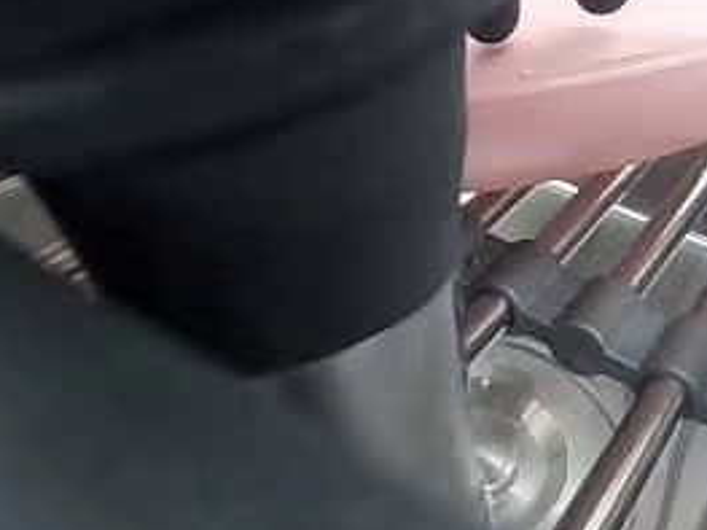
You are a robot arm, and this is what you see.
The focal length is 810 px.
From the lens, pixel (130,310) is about 2.5 in away.
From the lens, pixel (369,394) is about 2.7 in away.
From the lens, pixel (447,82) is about 2.3 in away.
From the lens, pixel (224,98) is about 2.0 in away.
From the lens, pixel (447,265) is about 2.7 in away.
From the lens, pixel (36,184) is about 2.3 in away.
